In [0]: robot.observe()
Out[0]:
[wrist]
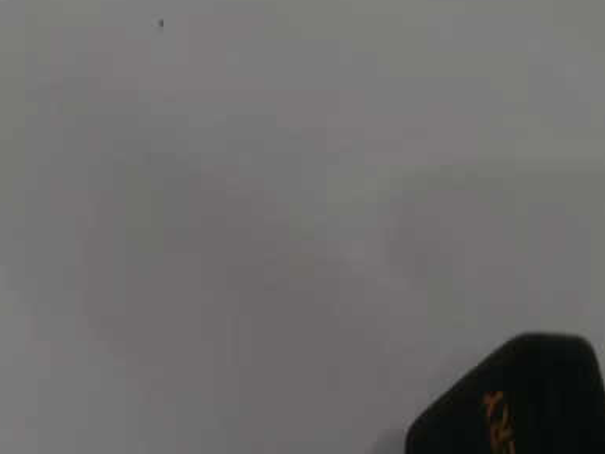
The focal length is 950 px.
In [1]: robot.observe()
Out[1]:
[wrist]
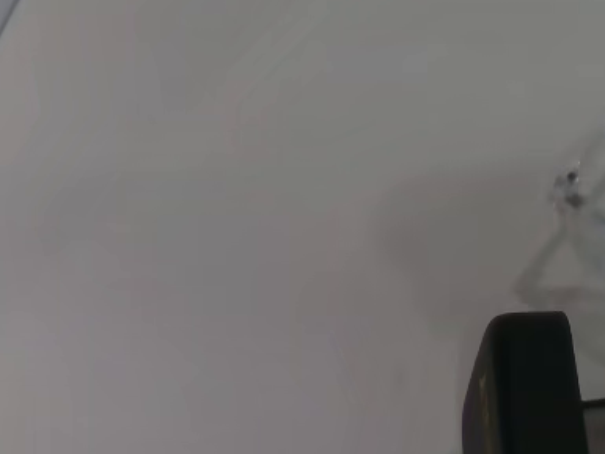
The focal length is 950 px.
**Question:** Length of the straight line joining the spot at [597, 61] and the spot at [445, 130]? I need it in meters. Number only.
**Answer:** 0.056

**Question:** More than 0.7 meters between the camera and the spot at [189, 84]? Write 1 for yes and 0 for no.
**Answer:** 0

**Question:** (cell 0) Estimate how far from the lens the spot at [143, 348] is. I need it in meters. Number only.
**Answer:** 0.298

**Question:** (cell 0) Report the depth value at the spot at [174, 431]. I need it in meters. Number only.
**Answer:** 0.283

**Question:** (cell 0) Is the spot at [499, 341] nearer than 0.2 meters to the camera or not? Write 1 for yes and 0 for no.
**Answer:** 0

